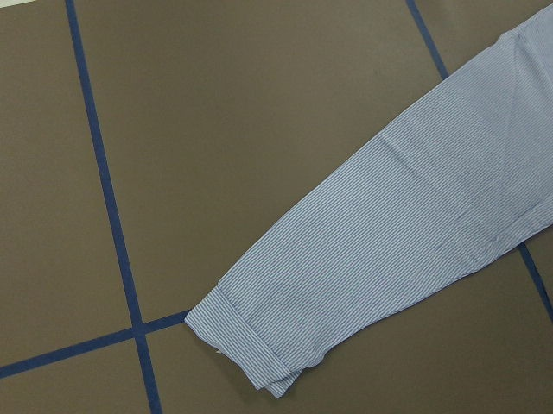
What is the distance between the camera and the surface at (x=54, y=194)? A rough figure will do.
~41 centimeters.

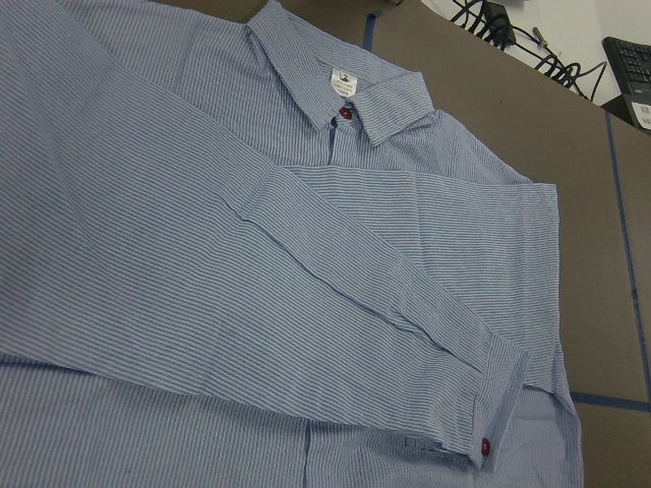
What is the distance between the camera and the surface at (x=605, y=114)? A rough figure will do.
~66 centimeters.

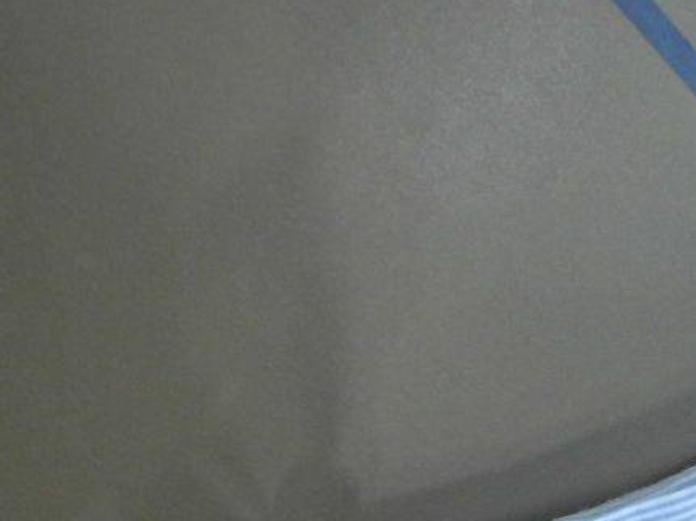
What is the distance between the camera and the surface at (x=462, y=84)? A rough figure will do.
~18 centimeters.

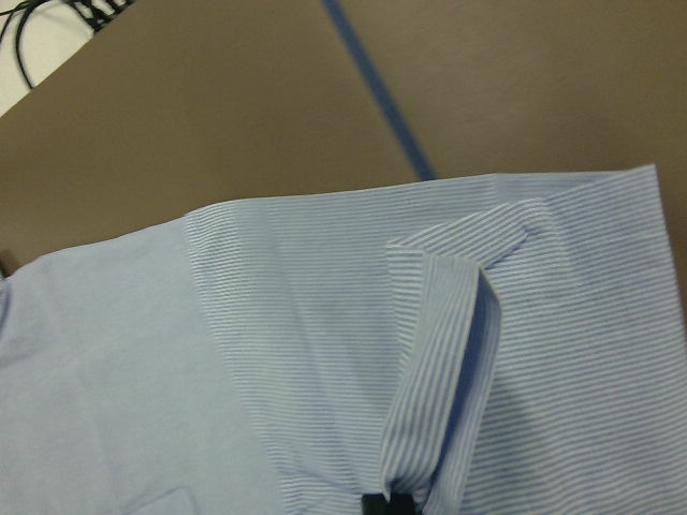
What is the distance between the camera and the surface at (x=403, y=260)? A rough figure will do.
~27 centimeters.

